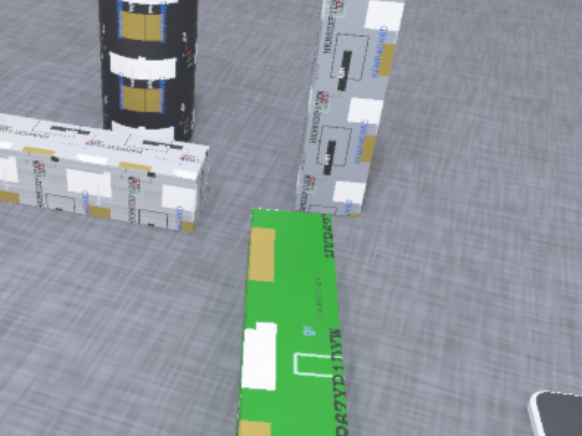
[INFO] range to the spot at pixel 548,408: 387 mm.
[INFO] depth reading for the box at 291,386: 337 mm.
[INFO] depth offset the spot at pixel 36,134 relative to the spot at pixel 295,351: 122 mm.
[INFO] camera range to the spot at pixel 545,58: 773 mm.
[INFO] distance camera to the spot at pixel 189,280: 445 mm.
[INFO] the spot at pixel 118,103 depth: 526 mm.
[INFO] distance from the box at 291,386 to the spot at pixel 36,134: 248 mm.
